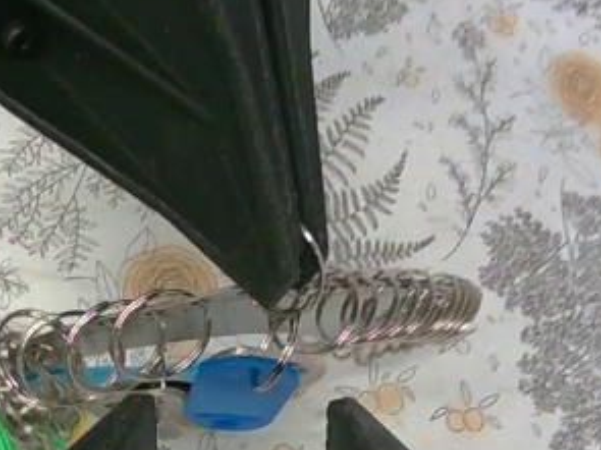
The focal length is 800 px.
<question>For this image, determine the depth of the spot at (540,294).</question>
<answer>around 35.8 cm</answer>
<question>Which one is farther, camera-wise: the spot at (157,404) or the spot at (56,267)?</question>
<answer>the spot at (56,267)</answer>
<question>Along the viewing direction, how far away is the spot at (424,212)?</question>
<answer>around 36.0 cm</answer>
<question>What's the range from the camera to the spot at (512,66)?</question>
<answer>around 40.8 cm</answer>
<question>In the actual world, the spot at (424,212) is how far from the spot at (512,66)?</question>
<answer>around 9.9 cm</answer>
